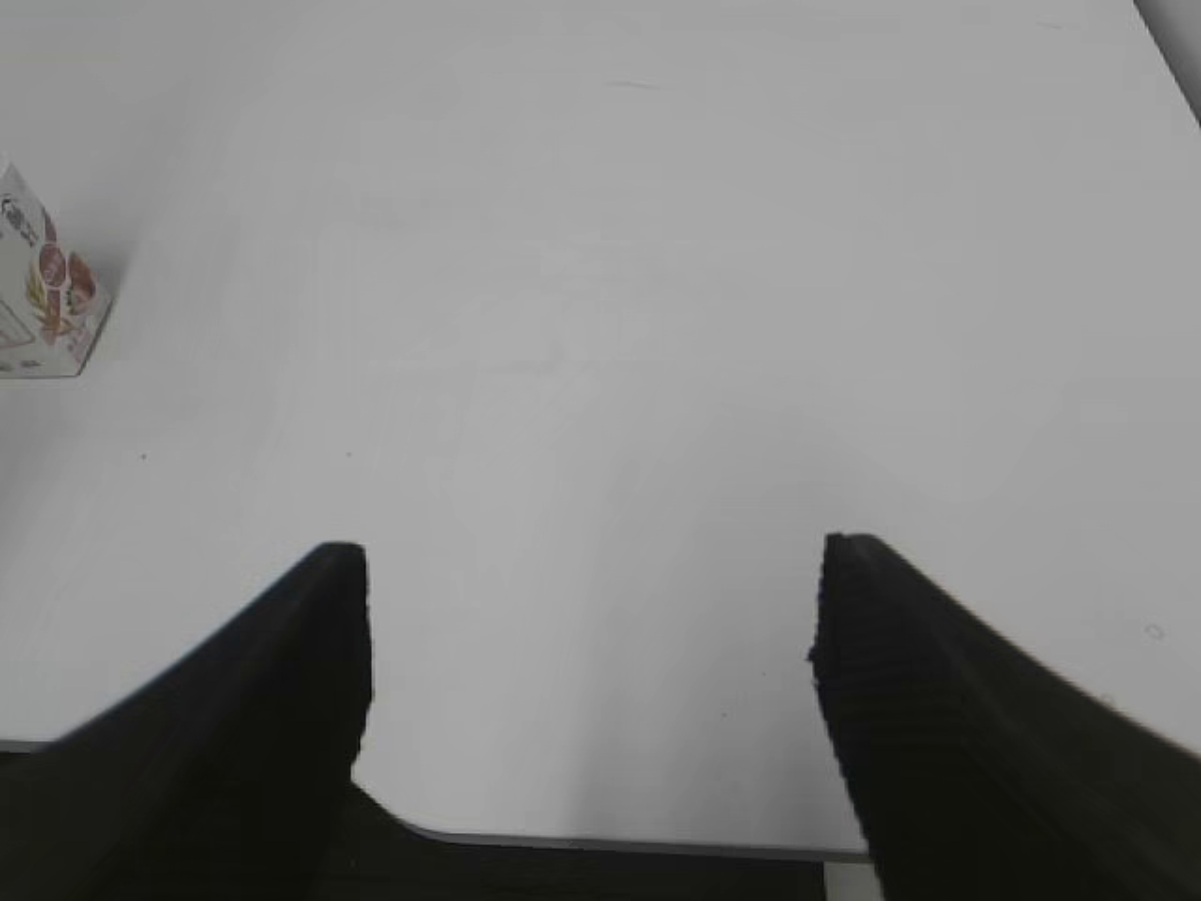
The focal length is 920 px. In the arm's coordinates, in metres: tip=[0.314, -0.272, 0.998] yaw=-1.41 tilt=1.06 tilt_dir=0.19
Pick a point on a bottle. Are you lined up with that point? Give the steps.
Bottle: at (42, 301)
Where the gripper would land if it went straight down: (616, 895)
Error right in the image ≈ -0.237 m
Error up in the image ≈ 0.226 m
Image right, in the arm's axes = (cos(yaw), sin(yaw)) = (cos(-1.41), sin(-1.41)) = (0.160, -0.987)
Image up, in the arm's axes = (-sin(yaw), cos(yaw)) = (0.987, 0.160)
Move = error right × image right + error up × image up = -0.237 × (0.160, -0.987) + 0.226 × (0.987, 0.160) = (0.185, 0.270) m
Target = tip + move = (0.314, -0.272) + (0.185, 0.270) = (0.499, -0.002) m
Distance to move = √(0.185² + 0.270²) = 0.327 m
Lined up (within 0.02 m)? 0.327 ≥ 0.02, so no
